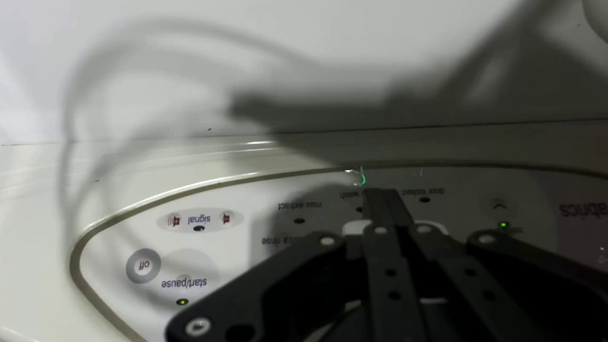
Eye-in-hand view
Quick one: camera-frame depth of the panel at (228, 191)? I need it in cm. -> The camera sees the panel at (228, 191) at a depth of 22.7 cm.
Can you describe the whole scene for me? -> A pale control panel, seen upside down, has small labels such as "start/pause", "off" and "signal", along with a few indicator lights. A black mechanical gripper reaches in from the bottom and covers part of the panel. Soft dark shadows fall across the white surface behind it.
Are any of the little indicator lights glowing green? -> Yes, some are.
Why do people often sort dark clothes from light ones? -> To keep dyes from staining the light ones.
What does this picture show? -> A black robotic gripper is reaching over the upside-down control panel of what looks like a laundry machine.
